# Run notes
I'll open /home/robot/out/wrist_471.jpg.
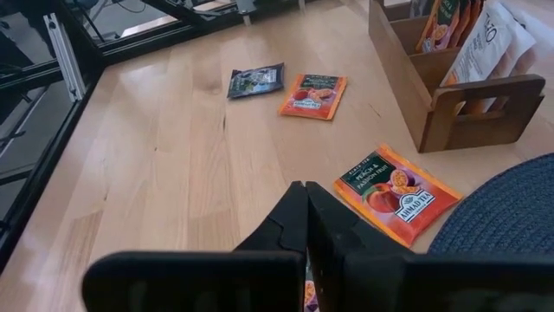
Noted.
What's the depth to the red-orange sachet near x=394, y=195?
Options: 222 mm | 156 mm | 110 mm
222 mm

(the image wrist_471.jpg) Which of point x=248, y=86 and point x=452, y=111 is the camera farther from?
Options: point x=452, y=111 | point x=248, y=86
point x=248, y=86

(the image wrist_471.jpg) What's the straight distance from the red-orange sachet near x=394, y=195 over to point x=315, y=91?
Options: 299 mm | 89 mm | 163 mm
163 mm

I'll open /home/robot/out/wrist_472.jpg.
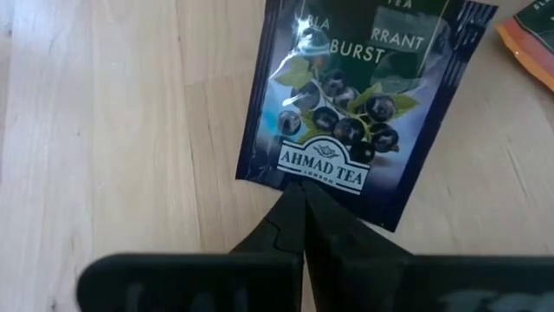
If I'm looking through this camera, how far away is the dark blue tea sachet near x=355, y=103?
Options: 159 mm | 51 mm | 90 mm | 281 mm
90 mm

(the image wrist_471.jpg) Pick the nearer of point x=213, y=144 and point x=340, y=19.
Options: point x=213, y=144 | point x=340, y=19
point x=213, y=144

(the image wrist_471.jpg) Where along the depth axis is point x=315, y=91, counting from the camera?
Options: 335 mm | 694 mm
335 mm

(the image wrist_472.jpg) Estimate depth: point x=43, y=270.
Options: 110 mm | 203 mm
110 mm

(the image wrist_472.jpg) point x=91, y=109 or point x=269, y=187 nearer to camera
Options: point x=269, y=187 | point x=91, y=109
point x=269, y=187

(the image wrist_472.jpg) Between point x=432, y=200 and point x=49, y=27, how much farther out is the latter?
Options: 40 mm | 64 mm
40 mm

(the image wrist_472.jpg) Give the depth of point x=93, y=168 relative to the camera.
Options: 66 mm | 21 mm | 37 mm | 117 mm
117 mm

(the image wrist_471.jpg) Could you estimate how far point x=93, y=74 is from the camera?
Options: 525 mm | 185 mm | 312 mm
525 mm

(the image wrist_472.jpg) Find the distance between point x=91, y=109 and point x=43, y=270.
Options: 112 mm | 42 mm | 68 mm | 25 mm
68 mm

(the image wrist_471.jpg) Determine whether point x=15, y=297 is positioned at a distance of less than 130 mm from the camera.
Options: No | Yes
No

